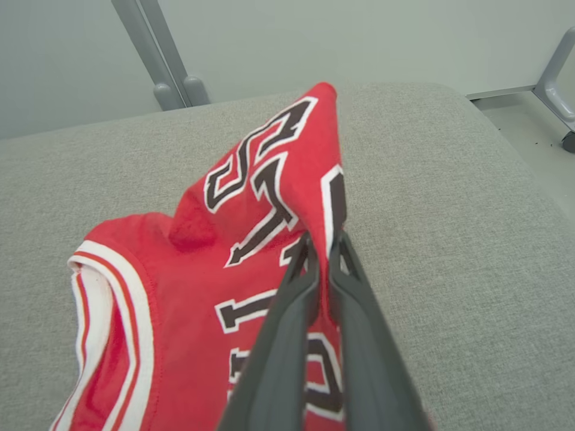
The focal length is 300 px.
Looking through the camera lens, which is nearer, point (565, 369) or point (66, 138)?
point (565, 369)

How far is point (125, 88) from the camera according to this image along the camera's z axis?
624mm

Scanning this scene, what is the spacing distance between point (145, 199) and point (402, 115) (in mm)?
279

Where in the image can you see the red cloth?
[266, 198]

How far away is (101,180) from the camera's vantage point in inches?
11.67

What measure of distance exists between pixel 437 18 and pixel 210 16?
462 mm

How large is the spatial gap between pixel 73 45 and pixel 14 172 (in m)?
0.367

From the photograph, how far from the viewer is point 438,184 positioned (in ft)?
0.826

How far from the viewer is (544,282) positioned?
7.37 inches

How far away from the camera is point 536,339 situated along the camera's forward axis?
6.56 inches

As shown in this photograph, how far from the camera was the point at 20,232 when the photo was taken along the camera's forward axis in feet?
0.868

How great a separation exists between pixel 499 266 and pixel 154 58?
2.175ft

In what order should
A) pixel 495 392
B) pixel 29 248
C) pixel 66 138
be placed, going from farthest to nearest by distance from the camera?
pixel 66 138
pixel 29 248
pixel 495 392

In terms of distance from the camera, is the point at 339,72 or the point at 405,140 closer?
the point at 405,140

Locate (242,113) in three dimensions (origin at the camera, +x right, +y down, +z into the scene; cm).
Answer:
(-5.2, -11.7, 34.3)

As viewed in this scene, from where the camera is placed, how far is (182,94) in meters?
0.654

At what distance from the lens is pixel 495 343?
169 millimetres

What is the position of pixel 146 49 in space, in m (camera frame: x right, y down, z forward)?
(-0.268, -0.317, 0.573)
